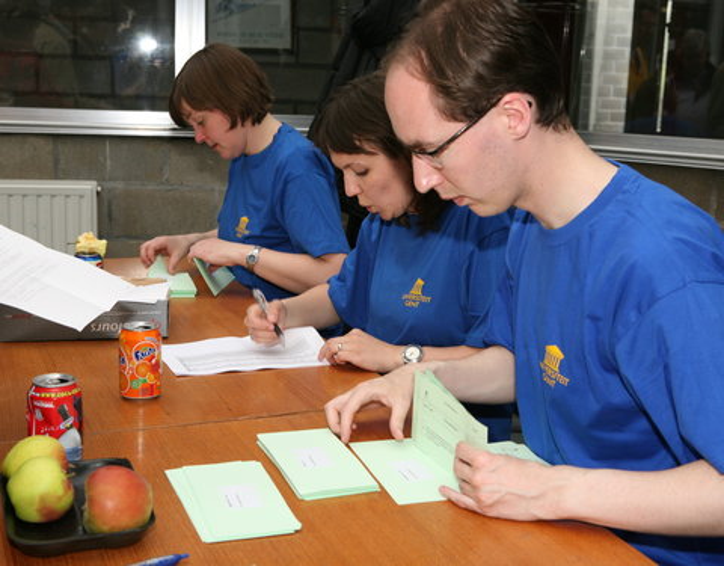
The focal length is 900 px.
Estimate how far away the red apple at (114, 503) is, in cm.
103.2
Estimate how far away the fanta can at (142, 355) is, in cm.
155.2
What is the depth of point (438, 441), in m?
1.287
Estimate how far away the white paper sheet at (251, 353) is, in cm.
187.9
